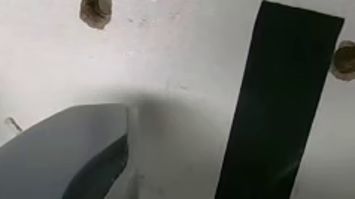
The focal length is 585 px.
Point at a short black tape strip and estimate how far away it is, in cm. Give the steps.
Pixel: (272, 138)
Opposite edges: (226, 144), (300, 162)
Size in the image = √((300 − 226)² + (162 − 144)²) = 76 px
Actual size ≈ 1.9 cm
Distance = focal length × actual size / size in the image = 585 × 1.9 / 76 = 14.6 cm
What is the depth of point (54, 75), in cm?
15.5
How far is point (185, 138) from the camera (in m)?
0.15
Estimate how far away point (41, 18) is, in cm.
14.8
